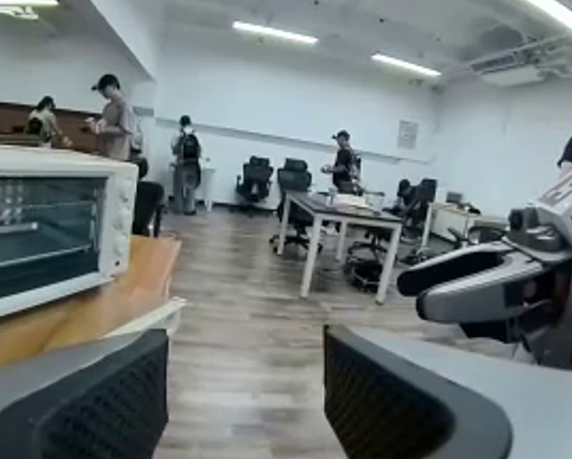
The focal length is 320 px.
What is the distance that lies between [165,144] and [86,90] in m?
1.599

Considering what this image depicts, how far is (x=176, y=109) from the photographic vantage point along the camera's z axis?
481.6 cm

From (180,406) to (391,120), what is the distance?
18.847 feet

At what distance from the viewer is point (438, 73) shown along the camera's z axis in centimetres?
486.0

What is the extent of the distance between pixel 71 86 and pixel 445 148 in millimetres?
6802

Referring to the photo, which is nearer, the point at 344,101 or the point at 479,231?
the point at 479,231

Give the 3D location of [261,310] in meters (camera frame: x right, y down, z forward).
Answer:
(-0.173, 0.598, 2.384)

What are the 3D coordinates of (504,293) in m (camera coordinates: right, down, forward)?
(0.167, 0.053, 0.231)

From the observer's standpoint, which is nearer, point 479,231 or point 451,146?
point 479,231

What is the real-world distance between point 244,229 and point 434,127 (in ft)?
14.009

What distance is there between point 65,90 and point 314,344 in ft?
16.940

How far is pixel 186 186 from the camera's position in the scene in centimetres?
464.8

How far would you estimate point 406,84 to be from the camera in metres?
5.642

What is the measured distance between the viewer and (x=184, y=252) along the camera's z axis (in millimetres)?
3206

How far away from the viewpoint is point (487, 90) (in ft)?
16.463

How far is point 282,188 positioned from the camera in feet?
12.640

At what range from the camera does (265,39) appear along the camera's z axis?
486.7 cm

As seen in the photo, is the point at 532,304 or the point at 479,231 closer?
the point at 532,304

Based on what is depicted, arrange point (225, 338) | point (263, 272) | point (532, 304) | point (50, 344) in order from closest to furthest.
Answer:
point (532, 304), point (50, 344), point (225, 338), point (263, 272)

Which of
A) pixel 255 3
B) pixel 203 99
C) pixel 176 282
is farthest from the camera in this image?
pixel 203 99

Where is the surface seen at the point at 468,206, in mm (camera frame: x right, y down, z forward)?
(2912, -302, 4928)

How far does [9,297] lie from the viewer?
0.443m

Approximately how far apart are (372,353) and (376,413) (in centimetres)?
1.5
